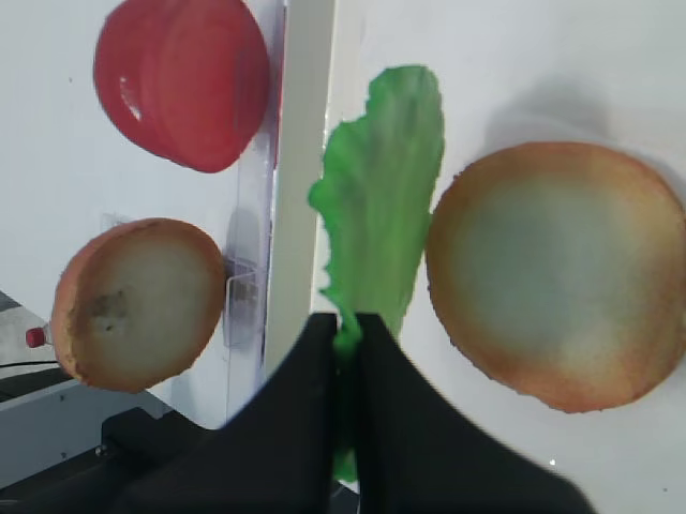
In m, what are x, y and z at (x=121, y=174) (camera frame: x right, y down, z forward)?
(-0.165, -0.049, 0.387)

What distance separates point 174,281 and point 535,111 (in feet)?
0.649

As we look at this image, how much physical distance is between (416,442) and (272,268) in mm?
202

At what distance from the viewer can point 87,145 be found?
1.345 feet

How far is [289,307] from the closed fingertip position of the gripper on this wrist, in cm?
15.7

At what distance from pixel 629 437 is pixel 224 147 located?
20.8cm

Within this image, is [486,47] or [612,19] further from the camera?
[486,47]

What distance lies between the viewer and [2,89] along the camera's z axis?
48.9cm

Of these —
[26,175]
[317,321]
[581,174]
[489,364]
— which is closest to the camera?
[317,321]

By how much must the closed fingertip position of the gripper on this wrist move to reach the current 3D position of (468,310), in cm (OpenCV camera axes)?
(4.8, 0.2, 8.1)

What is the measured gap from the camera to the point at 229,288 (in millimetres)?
308

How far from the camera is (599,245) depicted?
0.173 meters

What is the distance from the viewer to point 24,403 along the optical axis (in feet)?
2.566

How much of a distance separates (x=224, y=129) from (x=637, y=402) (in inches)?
8.07

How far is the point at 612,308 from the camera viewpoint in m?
0.173

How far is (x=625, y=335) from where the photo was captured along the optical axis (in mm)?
172

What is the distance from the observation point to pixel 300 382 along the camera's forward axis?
0.086 meters

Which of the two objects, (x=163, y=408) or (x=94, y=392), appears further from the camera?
(x=94, y=392)

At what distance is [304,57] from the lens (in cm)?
24.7

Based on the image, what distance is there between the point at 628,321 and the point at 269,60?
0.204 metres

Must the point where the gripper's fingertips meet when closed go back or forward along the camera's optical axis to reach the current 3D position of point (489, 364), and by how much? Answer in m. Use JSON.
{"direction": "forward", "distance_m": 0.079}

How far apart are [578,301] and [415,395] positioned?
0.387 ft

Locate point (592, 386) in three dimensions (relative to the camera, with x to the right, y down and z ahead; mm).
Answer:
(84, 50, 181)

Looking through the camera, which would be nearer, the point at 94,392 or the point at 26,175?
the point at 26,175

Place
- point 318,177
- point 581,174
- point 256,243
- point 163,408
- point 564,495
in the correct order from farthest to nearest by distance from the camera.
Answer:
point 163,408
point 256,243
point 318,177
point 581,174
point 564,495

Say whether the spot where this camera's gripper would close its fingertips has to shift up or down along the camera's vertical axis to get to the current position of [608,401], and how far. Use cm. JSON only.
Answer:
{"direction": "down", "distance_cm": 2.9}

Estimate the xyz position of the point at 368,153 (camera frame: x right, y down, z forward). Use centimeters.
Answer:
(0.5, -2.0, 12.0)
